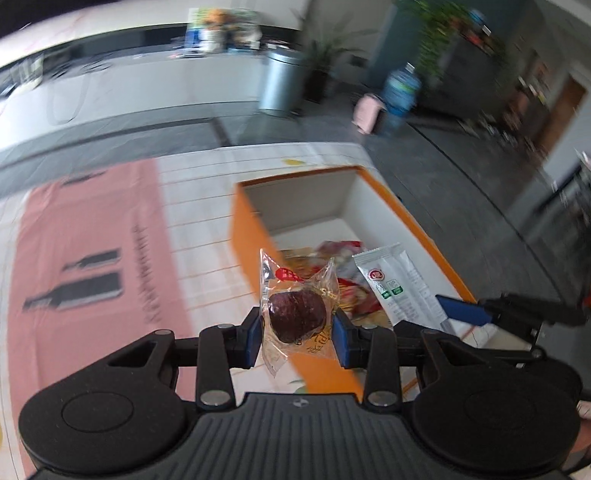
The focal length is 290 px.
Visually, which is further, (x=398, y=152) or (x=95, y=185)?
(x=398, y=152)

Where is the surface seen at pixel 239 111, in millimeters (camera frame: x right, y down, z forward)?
(-336, -772, 1568)

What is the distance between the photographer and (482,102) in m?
2.572

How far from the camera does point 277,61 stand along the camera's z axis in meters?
1.377

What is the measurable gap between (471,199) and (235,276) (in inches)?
69.36

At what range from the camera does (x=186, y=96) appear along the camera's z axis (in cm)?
145.3

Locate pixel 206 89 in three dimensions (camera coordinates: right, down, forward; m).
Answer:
(-0.536, -0.904, 1.485)

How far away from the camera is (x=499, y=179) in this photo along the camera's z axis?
2.061 m

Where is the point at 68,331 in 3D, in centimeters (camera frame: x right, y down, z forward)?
(-29.7, 11.7, 26.8)

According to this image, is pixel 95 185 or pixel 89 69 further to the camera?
pixel 89 69

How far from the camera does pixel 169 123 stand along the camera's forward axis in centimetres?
134.0

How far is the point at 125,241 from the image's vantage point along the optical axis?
37.9 cm

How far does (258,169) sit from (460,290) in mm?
420

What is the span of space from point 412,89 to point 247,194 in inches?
90.93

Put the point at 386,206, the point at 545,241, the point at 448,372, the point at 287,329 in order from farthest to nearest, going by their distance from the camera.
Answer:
the point at 545,241 > the point at 386,206 > the point at 287,329 > the point at 448,372

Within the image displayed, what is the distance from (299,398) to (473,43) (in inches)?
122.44

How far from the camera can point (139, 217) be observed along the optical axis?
0.412 metres

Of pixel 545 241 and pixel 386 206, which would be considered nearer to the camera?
pixel 386 206

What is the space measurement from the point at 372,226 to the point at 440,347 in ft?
1.256

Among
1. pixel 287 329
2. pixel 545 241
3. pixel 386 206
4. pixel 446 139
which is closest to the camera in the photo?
pixel 287 329

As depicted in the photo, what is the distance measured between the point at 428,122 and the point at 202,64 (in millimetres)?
2076

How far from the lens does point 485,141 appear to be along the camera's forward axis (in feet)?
9.035

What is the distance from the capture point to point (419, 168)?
165.1 cm
